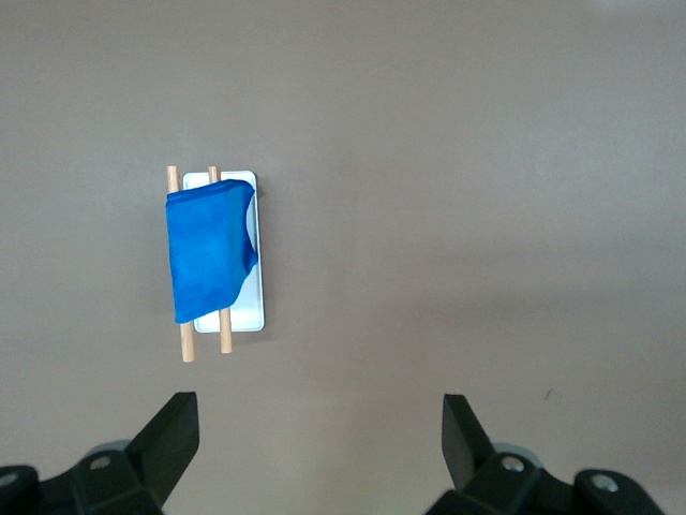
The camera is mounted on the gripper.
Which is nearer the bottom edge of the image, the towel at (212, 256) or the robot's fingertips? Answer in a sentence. The robot's fingertips are nearer the bottom of the image than the towel at (212, 256).
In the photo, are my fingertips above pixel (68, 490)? Yes.
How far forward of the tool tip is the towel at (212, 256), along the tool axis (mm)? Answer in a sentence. The fingertips would draw even with the towel at (212, 256) after a forward move of 354 mm.
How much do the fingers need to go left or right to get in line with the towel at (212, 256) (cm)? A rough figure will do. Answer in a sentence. The lateral move that lines the hand up with the towel at (212, 256) is 16 cm left.
